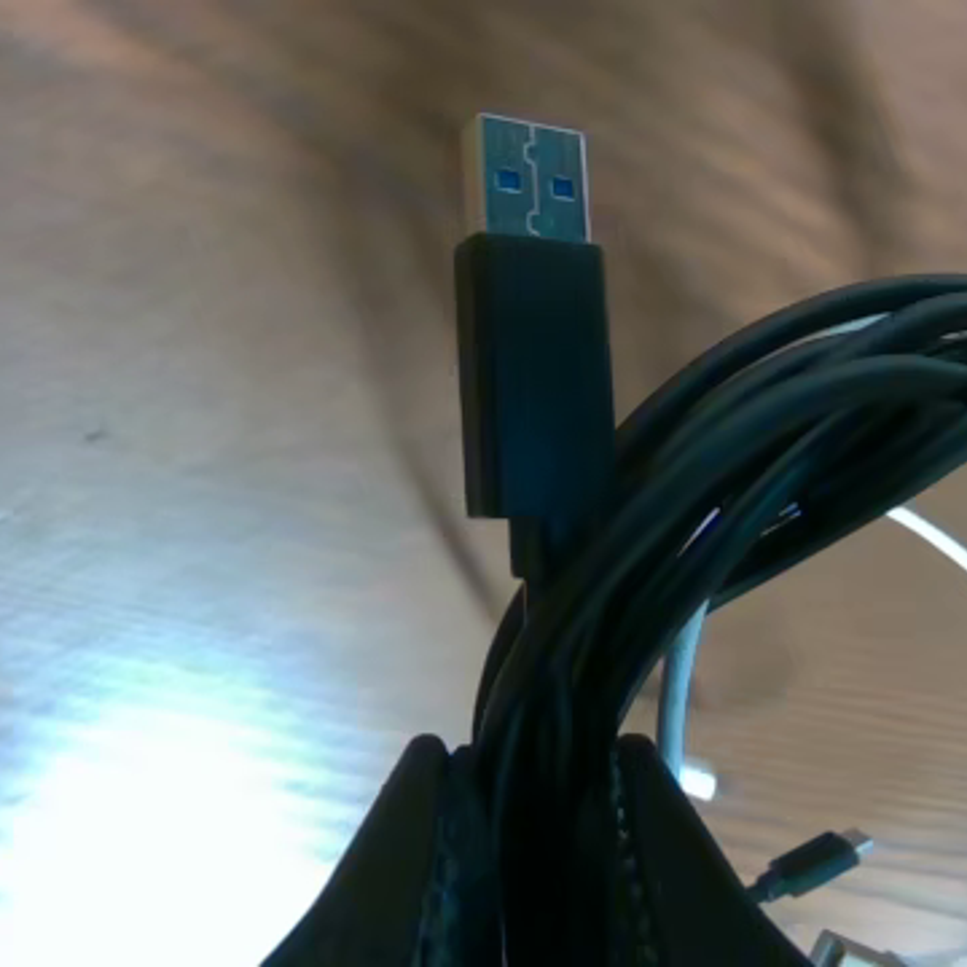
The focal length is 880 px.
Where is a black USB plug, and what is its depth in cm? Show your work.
Position in the image: (530, 323)
Endpoints: (457, 347), (607, 339)
Size in pixels = √((607 - 457)² + (347 - 339)²) = 150 px
Actual size ≈ 1.7 cm
Depth = focal length × actual size / size in pixels = 880 × 1.7 / 150 = 10.0 cm
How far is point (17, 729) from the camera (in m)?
0.21
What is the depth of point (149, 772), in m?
0.22
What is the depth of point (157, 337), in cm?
20.2
